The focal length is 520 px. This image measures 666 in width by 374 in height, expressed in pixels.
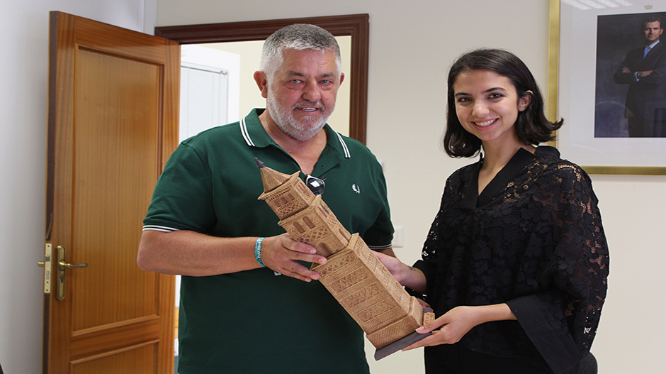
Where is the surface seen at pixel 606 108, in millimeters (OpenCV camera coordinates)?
(1268, -362, 2404)

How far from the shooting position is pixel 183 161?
137 cm

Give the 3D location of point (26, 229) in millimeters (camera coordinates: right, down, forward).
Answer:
(-1428, 198, 2414)

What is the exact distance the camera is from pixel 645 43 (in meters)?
2.34

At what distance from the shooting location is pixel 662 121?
2338mm

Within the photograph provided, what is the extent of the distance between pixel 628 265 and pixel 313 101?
181 centimetres

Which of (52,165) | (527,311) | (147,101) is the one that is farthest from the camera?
(147,101)

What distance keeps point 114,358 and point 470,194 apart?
210cm

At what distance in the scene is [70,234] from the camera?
2400mm

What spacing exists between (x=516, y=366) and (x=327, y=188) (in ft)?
2.22

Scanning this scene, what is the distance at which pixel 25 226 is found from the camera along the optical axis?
2.41 meters

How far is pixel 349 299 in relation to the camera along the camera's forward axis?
48.5 inches

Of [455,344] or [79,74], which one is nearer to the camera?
[455,344]

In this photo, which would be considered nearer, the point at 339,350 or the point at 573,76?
the point at 339,350

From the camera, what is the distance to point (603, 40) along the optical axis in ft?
7.87

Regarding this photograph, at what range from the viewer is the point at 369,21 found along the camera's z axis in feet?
8.87

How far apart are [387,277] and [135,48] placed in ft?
6.79

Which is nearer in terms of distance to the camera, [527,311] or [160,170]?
[527,311]

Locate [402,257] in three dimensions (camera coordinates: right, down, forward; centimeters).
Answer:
(36, 37, 269)

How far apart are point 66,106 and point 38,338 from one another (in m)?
1.12

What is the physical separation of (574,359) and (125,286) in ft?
7.14

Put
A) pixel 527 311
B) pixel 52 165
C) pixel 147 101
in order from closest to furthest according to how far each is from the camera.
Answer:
pixel 527 311
pixel 52 165
pixel 147 101

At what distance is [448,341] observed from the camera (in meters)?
1.28
